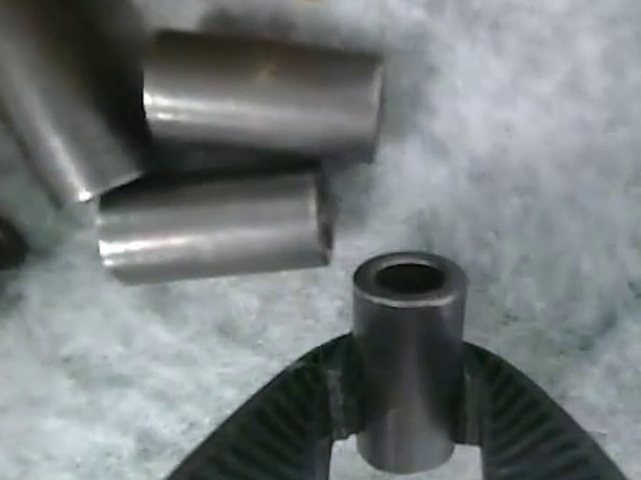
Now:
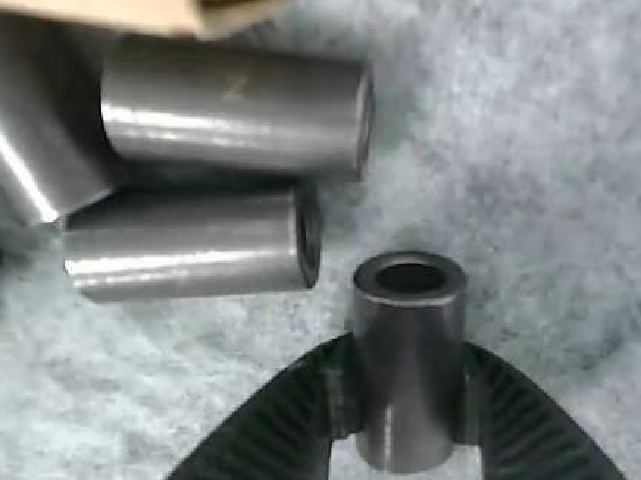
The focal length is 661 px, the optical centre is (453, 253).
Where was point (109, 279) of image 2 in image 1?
[138, 258]
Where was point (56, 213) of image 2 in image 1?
[91, 193]
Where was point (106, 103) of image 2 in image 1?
[148, 87]
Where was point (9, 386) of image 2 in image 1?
[22, 385]
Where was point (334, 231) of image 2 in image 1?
[346, 219]
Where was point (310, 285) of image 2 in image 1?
[327, 264]
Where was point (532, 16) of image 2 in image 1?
[526, 18]
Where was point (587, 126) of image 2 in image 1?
[577, 117]
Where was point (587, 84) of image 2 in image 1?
[576, 78]
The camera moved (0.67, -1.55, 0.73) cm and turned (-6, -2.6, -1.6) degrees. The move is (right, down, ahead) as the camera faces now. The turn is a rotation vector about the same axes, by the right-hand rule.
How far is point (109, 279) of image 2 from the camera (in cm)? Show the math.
In image 1: (138, 258)
Lens distortion: small
With the camera's turn undone = (138, 258) rotated by (6, 2.6, 1.6) degrees = (173, 181)
Shift in y = 181 - 279 = -98 px
Pixels from centre = 181 - 253 = -72 px
Depth = (focal length * move down - pixels from centre * move ahead) / shift = (661 * (-1.55) - (-72) * 0.73) / (-98) = (-1024.55 - (-52.56)) / (-98) = -971.99 / (-98) = 9.9 cm
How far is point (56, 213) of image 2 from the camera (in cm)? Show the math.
In image 1: (91, 193)
Lens distortion: small
With the camera's turn undone = (91, 193) rotated by (6, 2.6, 1.6) degrees = (127, 115)
Shift in y = 115 - 213 = -98 px
Pixels from centre = 115 - 253 = -138 px
Depth = (focal length * move down - pixels from centre * move ahead) / shift = (661 * (-1.55) - (-138) * 0.73) / (-98) = (-1024.55 - (-100.74)) / (-98) = -923.81 / (-98) = 9.4 cm
